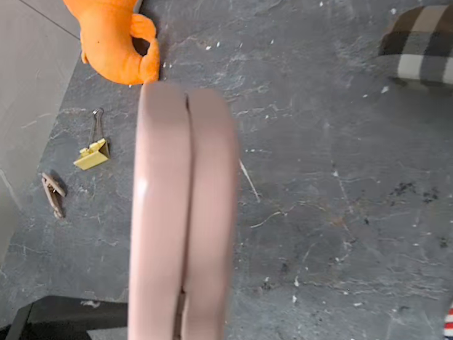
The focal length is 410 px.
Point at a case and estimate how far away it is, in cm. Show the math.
Position in the image: (182, 251)
Endpoints: (130, 265), (231, 270)
Span in pixels = √((231 - 130)² + (270 - 265)²) = 101 px
Actual span ≈ 2.9 cm
Distance = focal length · actual span / span in pixels = 410 · 2.9 / 101 = 11.8 cm
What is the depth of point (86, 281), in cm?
51.5
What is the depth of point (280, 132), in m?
0.402
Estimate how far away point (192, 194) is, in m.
0.113
